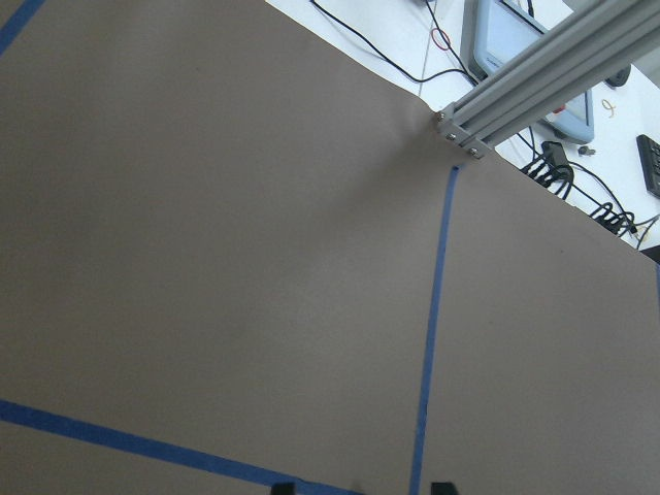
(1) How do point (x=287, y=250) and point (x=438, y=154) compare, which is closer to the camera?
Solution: Point (x=287, y=250)
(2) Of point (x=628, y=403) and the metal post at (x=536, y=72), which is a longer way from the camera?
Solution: Point (x=628, y=403)
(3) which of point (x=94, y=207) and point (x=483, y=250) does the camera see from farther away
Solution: Point (x=483, y=250)
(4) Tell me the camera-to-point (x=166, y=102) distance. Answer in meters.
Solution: ~0.374 m
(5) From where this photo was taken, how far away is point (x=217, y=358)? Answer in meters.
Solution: ~0.331 m
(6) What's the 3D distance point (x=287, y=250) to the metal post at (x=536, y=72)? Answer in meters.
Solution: ~0.280 m
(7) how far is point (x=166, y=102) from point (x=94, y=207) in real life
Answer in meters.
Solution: ~0.106 m
